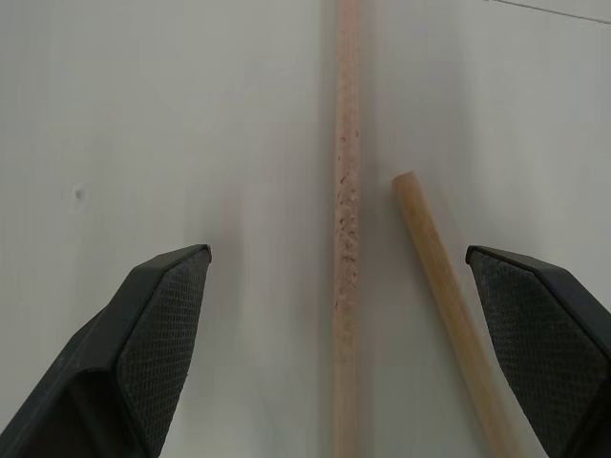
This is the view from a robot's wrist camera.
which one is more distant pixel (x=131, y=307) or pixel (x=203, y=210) Pixel (x=203, y=210) is the farther one.
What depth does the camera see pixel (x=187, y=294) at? 84 millimeters, roughly.
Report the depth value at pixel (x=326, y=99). Its depth is about 124 millimeters.
